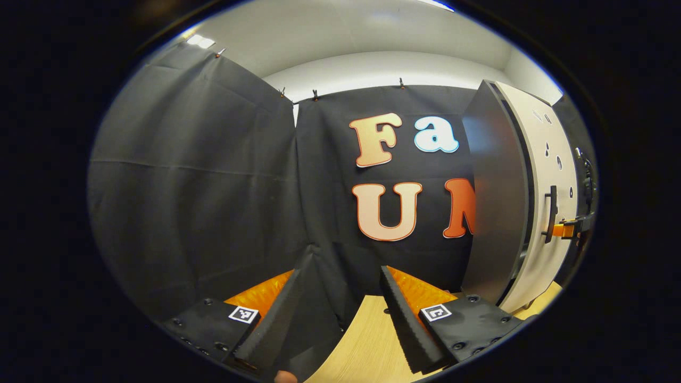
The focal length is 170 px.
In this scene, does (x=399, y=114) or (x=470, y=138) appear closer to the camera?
(x=470, y=138)

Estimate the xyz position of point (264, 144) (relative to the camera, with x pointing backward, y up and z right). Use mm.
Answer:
(-663, 247, -334)

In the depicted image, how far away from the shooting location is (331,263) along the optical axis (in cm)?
90.1

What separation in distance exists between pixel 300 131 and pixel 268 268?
864 mm

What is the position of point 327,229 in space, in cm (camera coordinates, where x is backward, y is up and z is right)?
(-90.6, -22.0, -6.8)

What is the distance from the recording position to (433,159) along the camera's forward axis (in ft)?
2.364

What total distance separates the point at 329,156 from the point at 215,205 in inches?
26.71

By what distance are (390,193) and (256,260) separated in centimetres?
67.1

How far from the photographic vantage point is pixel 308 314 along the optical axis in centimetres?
68.8

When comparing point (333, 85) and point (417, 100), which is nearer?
point (417, 100)

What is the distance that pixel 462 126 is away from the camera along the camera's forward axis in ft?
2.179

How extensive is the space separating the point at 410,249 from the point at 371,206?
0.327 m

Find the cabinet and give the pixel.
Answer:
(497,197)

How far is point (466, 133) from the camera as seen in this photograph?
1.693 feet

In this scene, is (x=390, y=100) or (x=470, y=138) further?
(x=390, y=100)

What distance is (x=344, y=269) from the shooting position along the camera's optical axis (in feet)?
3.024

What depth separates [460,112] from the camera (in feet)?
2.199

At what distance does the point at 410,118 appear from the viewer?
0.773 metres

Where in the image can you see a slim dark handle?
(552,213)
